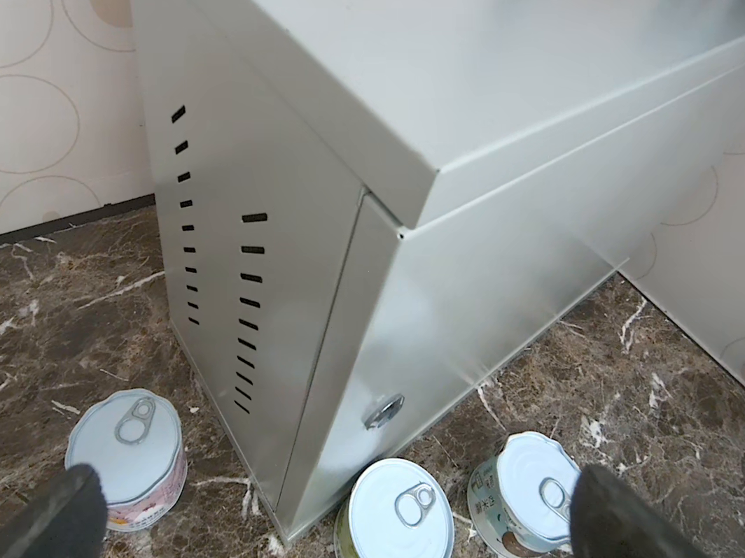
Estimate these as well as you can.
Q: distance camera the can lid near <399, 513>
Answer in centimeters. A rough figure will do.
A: 33 cm.
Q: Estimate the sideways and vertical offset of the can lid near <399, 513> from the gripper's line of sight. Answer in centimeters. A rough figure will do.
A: 5 cm to the right and 23 cm down, then it's aligned.
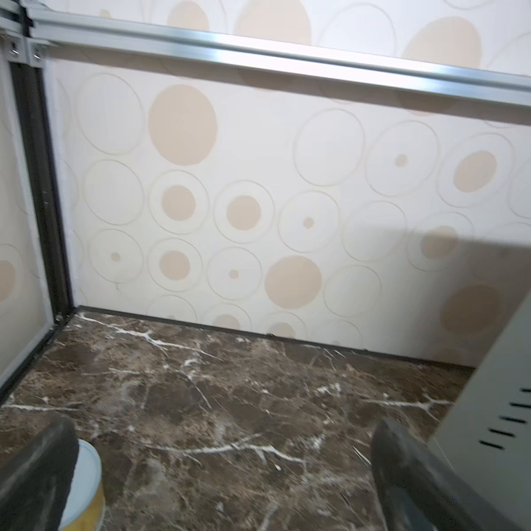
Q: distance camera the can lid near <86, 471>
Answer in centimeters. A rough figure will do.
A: 28 cm.
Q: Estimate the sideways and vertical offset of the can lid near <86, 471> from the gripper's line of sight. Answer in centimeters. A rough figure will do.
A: 13 cm to the left and 20 cm down, then it's aligned.
